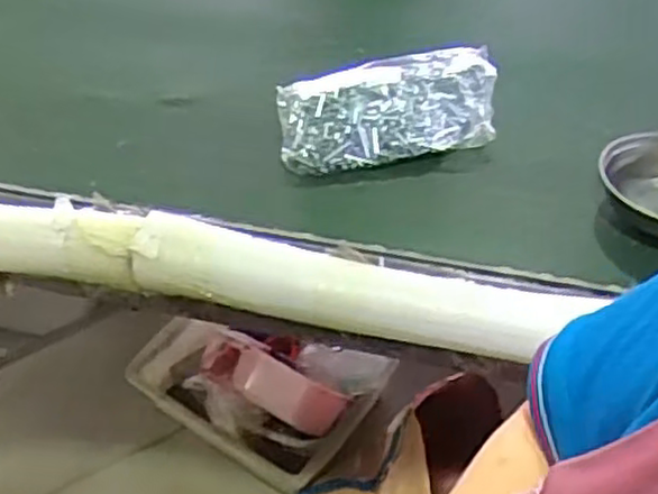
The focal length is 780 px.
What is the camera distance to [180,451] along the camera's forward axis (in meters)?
1.720

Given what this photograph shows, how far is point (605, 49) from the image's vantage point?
4.467 ft

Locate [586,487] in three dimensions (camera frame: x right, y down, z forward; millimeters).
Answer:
(80, 74, 243)

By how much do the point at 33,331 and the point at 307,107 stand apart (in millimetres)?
1492

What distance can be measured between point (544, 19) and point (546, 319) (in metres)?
0.790

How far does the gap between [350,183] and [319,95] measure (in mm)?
125

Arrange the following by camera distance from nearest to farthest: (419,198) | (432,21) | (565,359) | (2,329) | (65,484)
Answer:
(565,359), (419,198), (432,21), (65,484), (2,329)

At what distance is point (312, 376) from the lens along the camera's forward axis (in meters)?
1.682

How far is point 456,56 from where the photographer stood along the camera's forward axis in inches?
38.90

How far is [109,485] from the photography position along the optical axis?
1.655m

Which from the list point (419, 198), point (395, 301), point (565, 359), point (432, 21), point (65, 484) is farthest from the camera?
point (65, 484)

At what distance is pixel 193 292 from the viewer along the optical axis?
0.838m

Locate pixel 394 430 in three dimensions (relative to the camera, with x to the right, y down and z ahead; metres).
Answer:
(0.127, 0.353, 1.518)

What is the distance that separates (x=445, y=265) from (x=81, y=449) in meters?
1.164

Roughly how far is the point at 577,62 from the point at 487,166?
55.9 cm

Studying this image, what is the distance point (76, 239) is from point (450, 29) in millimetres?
779

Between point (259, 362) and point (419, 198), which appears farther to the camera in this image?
point (259, 362)

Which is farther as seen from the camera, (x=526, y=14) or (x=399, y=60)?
(x=526, y=14)

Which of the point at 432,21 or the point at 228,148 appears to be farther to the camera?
the point at 432,21

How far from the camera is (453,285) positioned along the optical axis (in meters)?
0.777

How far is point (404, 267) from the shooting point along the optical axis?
81.9cm

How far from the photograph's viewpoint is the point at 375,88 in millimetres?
992

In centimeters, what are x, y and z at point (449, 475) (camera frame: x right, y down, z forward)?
(20.1, 37.9, 130.9)
